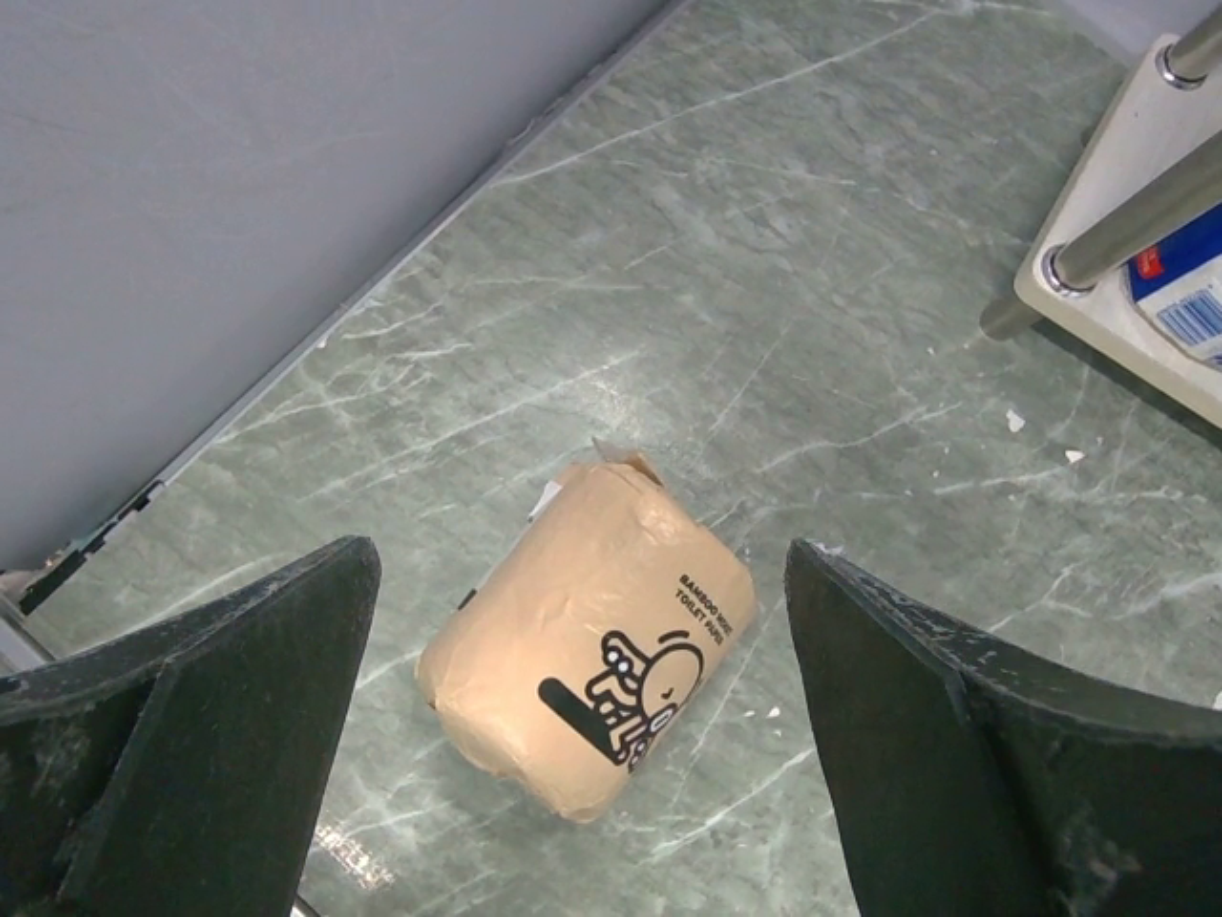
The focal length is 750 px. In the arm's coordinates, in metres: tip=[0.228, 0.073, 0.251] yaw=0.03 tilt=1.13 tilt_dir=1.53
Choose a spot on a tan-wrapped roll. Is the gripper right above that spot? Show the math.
Tan-wrapped roll: pixel (562, 669)
Where the gripper would land: (571, 604)
Offset right in the picture ≈ -0.003 m
Offset up in the picture ≈ -0.024 m
Picture right, in the arm's axes = (cos(yaw), sin(yaw)) = (cos(0.03), sin(0.03)) = (1.000, 0.030)
Picture up, in the arm's axes = (-sin(yaw), cos(yaw)) = (-0.030, 1.000)
Move = offset right * picture right + offset up * picture up = -0.003 * (1.000, 0.030) + (-0.024) * (-0.030, 1.000) = (-0.002, -0.024) m
Goal = tip + move = (0.228, 0.073) + (-0.002, -0.024) = (0.226, 0.049) m
Length of the move = sqrt((-0.002)^2 + (-0.024)^2) = 0.024 m
Lined up (within 0.02 m)? 0.024 >= 0.02, so no
